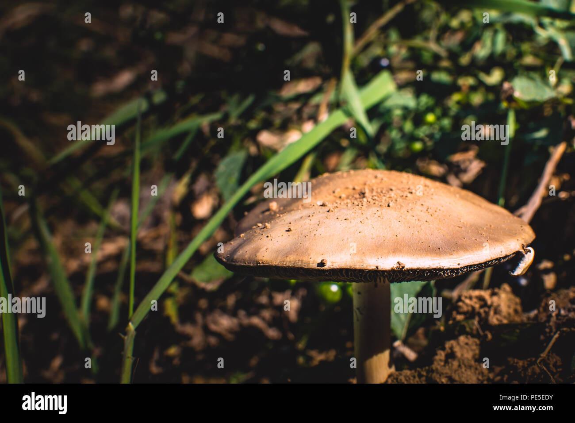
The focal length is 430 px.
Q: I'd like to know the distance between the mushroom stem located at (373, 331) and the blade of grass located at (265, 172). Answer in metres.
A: Approximately 0.051 metres.
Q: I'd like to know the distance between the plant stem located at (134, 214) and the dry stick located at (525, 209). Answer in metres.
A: Approximately 0.108 metres.
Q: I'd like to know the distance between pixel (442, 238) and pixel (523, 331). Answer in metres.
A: Approximately 0.043 metres.
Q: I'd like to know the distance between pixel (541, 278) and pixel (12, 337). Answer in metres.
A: Approximately 0.139 metres.
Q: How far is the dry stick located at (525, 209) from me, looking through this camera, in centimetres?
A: It's roughly 12.5 centimetres from the lens.
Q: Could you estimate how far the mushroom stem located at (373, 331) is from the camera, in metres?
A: Around 0.111 metres.
